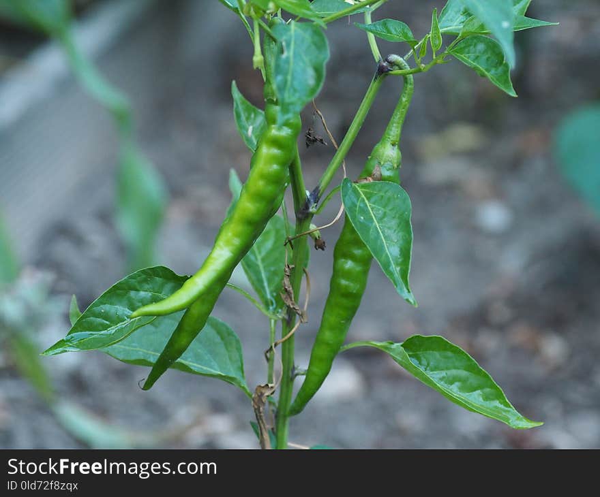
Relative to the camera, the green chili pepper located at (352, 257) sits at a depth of 37.5 centimeters.
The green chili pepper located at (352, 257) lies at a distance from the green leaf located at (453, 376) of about 5.2 centimeters.
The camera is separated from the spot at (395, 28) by 35.3 centimeters.
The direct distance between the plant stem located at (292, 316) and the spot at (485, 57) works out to 10.9 centimeters.
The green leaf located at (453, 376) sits 37.9 centimeters from the camera.
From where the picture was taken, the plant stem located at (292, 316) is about 39.3 centimeters away.
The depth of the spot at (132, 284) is 35.5 centimeters.
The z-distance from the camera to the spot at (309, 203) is 36.6 centimeters.
